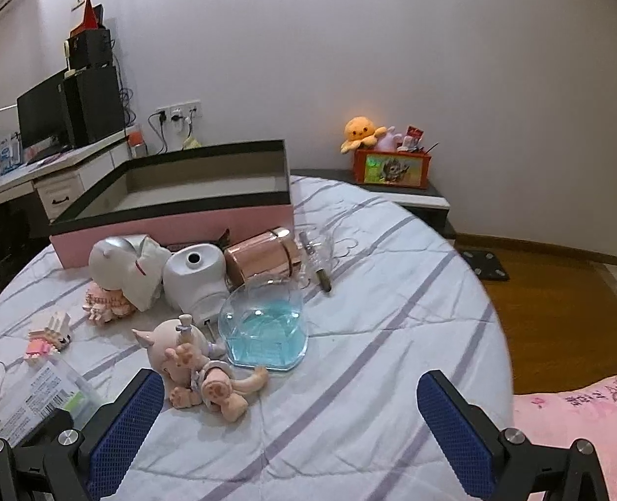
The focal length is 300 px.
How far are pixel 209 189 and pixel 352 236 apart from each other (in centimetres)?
23.8

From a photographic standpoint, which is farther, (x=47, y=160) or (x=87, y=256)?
(x=47, y=160)

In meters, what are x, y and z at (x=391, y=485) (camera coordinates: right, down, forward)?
(0.044, 0.113, 0.112)

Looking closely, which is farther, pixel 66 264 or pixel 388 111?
pixel 388 111

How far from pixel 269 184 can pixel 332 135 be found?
41.88 inches

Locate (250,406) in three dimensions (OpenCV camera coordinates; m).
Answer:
(-0.033, 0.089, 0.155)

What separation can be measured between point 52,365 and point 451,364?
0.864 feet

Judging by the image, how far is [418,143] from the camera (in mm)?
1363

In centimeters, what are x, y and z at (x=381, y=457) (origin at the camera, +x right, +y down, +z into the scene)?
(4.0, 10.4, 12.6)

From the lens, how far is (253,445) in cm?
13.4

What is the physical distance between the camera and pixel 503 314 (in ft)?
3.85

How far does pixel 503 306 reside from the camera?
121.4cm

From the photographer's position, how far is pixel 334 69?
47.56 inches

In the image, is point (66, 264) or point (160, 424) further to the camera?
point (66, 264)

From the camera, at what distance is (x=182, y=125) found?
133.5 centimetres

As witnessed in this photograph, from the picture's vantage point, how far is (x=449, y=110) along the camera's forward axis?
1.26 meters

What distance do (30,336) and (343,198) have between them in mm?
379

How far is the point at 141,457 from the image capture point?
0.12 m

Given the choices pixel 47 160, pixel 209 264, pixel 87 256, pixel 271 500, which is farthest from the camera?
pixel 47 160

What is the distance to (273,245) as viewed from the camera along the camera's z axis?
0.23 metres

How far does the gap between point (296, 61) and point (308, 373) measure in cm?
138.6

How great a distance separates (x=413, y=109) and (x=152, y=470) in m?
1.53

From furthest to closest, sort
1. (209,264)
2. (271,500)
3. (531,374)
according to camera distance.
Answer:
(531,374) → (209,264) → (271,500)
